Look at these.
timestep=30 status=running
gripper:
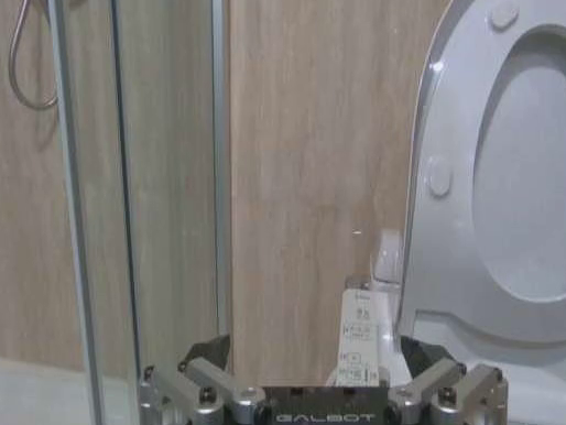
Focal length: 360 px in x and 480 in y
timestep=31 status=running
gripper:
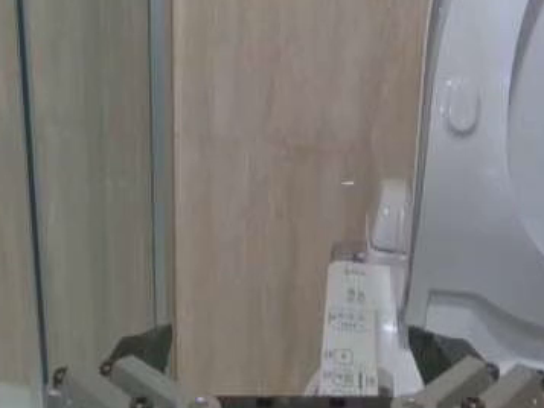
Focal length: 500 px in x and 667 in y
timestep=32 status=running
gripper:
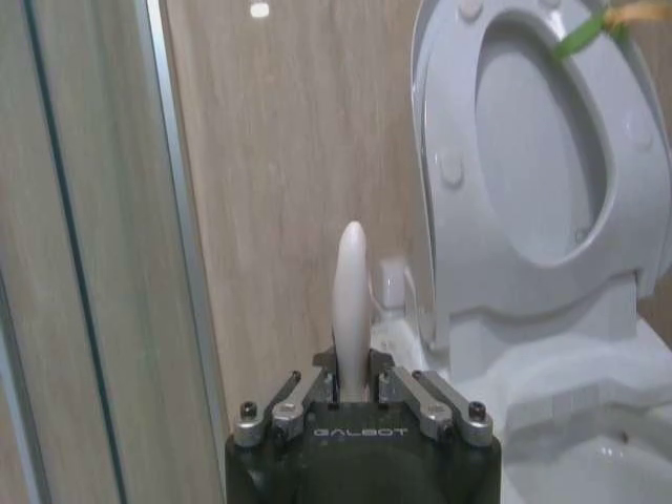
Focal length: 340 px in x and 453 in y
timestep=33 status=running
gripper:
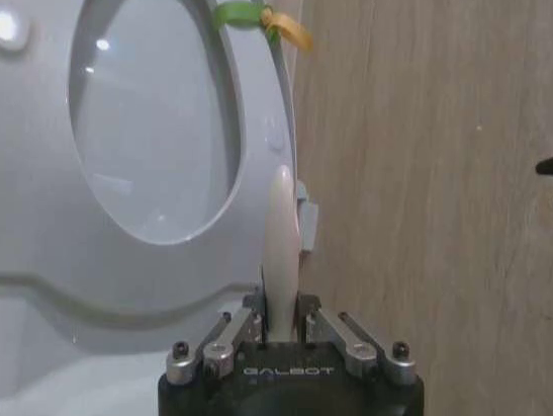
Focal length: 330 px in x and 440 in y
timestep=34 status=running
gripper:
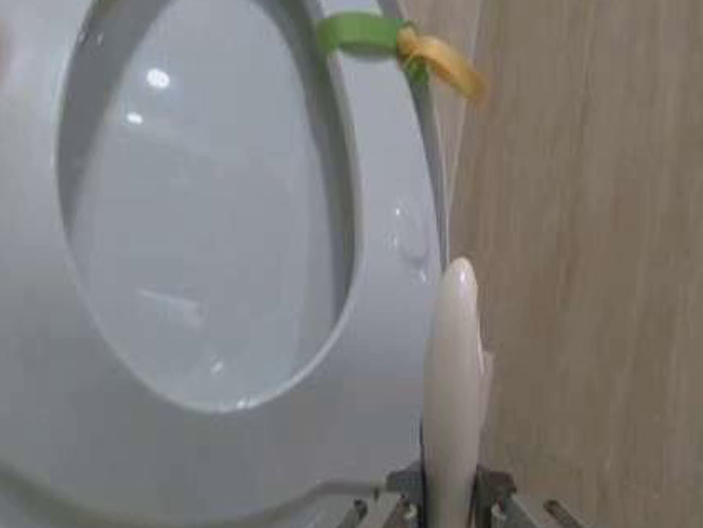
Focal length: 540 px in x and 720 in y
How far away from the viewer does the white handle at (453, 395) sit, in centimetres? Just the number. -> 18.9
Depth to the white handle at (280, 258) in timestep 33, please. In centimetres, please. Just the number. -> 19.5
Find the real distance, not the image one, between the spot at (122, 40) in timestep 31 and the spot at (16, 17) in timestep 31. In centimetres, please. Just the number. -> 27.6
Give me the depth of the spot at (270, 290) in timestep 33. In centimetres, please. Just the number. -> 20.0
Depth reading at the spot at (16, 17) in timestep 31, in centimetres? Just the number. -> 56.1
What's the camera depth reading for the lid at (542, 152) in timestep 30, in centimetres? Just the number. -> 54.3
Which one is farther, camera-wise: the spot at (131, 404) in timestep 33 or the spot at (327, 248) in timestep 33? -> spot at (327, 248) in timestep 33
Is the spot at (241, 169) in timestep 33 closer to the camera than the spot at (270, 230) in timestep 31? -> yes
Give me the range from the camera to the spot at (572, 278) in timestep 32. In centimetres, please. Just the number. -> 52.6
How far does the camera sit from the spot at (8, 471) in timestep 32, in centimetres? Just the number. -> 75.1
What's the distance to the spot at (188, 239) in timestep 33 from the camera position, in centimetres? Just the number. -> 37.9
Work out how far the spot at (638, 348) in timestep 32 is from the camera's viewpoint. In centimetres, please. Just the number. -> 57.5
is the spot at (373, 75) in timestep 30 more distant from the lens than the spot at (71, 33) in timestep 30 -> yes
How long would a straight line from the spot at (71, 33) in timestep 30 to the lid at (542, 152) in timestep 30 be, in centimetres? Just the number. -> 73.8
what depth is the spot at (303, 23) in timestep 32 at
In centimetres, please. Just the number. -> 80.7
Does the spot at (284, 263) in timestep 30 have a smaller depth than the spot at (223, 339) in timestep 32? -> no
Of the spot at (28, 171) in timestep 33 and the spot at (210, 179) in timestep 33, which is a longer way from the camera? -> spot at (210, 179) in timestep 33
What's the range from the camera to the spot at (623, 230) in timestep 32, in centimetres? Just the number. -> 51.3
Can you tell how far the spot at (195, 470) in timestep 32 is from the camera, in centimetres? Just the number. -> 73.0
